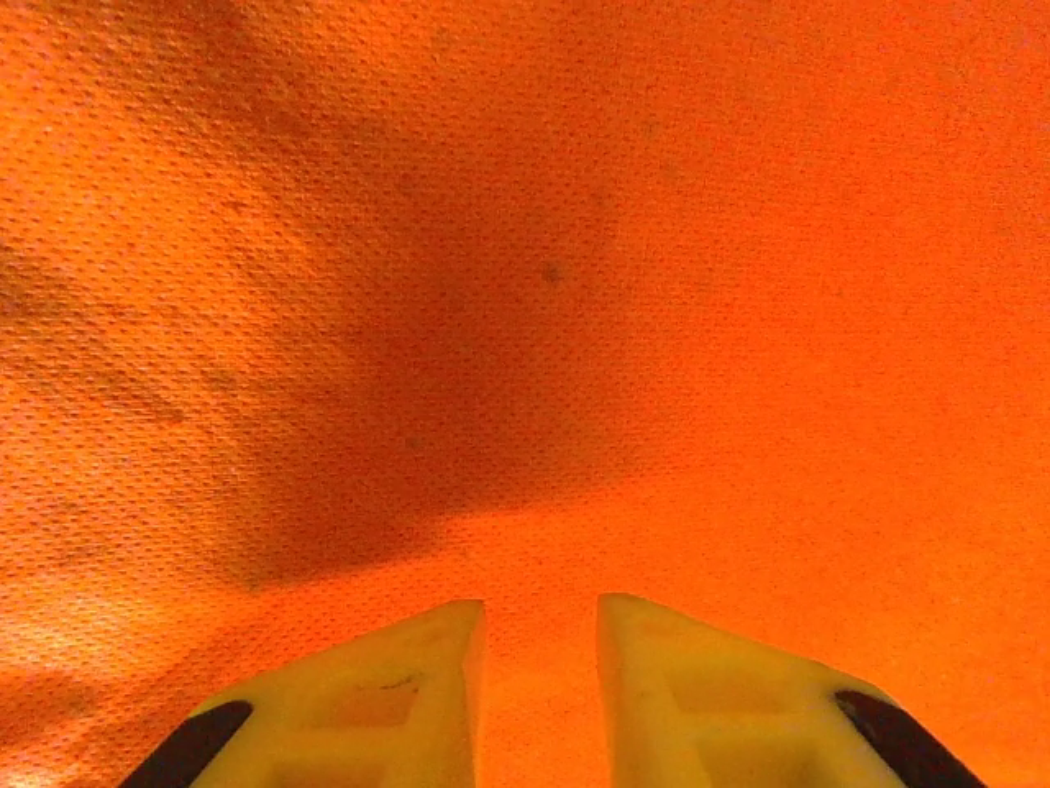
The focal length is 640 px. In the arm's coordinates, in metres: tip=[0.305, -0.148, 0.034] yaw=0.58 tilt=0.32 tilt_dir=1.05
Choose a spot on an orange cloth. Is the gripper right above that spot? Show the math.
Orange cloth: pixel (530, 307)
Spot straight below the gripper: (511, 564)
Error right in the picture ~ 0.004 m
Error up in the picture ~ 0.045 m
Picture right, in the arm's axes = (cos(yaw), sin(yaw)) = (cos(0.58), sin(0.58)) = (0.836, 0.548)
Picture up, in the arm's axes = (-sin(yaw), cos(yaw)) = (-0.548, 0.836)
Move = error right * picture right + error up * picture up = 0.004 * (0.836, 0.548) + 0.045 * (-0.548, 0.836) = (-0.021, 0.040) m
New position = tip + move = (0.305, -0.148) + (-0.021, 0.040) = (0.284, -0.108) m
Distance to move = sqrt((-0.021)**2 + 0.040**2) = 0.045 m
Lined up (within 0.02 m)? 0.045 >= 0.02, so no
